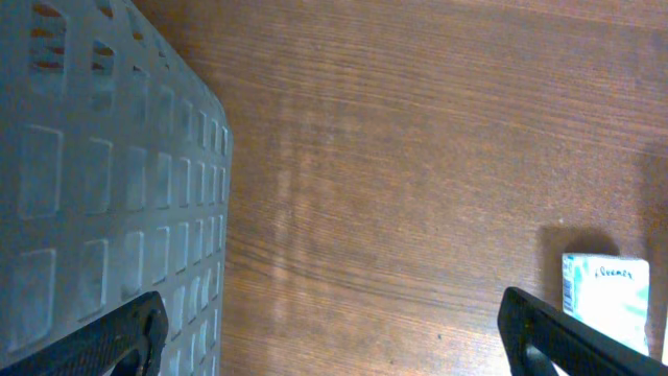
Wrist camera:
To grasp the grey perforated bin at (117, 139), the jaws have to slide left.
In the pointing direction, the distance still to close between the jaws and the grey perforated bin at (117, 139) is 6.3cm.
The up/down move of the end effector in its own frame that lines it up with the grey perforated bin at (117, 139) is 2.9cm up.
